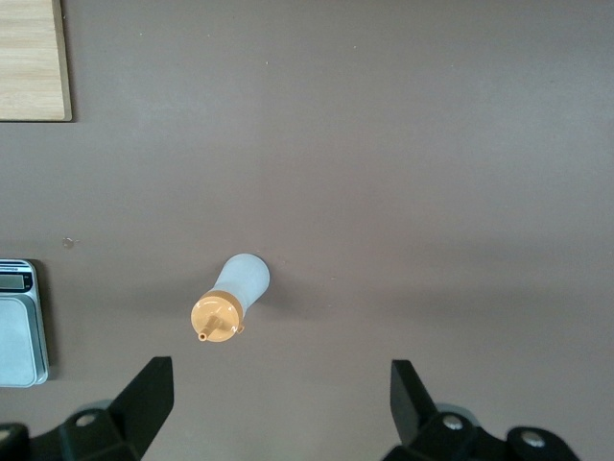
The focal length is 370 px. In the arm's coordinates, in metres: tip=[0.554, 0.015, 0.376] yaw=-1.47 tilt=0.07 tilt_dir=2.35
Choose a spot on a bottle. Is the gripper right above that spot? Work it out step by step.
Bottle: at (233, 300)
Going straight down, the gripper lands at: (313, 231)
Offset right in the picture ≈ -0.083 m
Offset up in the picture ≈ -0.052 m
Picture right, in the arm's axes = (cos(yaw), sin(yaw)) = (cos(-1.47), sin(-1.47)) = (0.101, -0.995)
Picture up, in the arm's axes = (-sin(yaw), cos(yaw)) = (0.995, 0.101)
Move = offset right × picture right + offset up × picture up = -0.083 × (0.101, -0.995) + (-0.052) × (0.995, 0.101) = (-0.060, 0.077) m
New position = tip + move = (0.554, 0.015) + (-0.060, 0.077) = (0.494, 0.092) m
Distance to move = √((-0.060)² + 0.077²) = 0.098 m
Lined up (within 0.02 m)? 0.098 ≥ 0.02, so no
